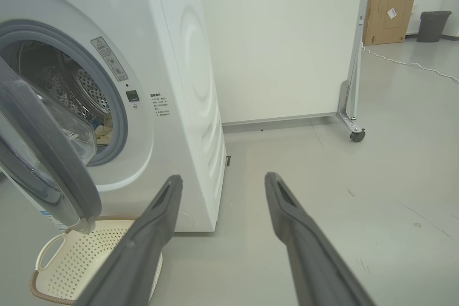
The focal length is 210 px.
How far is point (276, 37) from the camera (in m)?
0.890
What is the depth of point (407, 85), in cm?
138.2
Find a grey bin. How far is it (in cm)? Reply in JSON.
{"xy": [433, 18], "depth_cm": 221.5}
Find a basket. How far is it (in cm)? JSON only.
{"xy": [59, 279], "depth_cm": 54.4}
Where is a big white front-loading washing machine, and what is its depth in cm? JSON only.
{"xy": [108, 58], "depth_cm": 38.1}
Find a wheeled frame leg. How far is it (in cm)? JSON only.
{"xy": [358, 132], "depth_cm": 93.1}
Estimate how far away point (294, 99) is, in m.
1.044
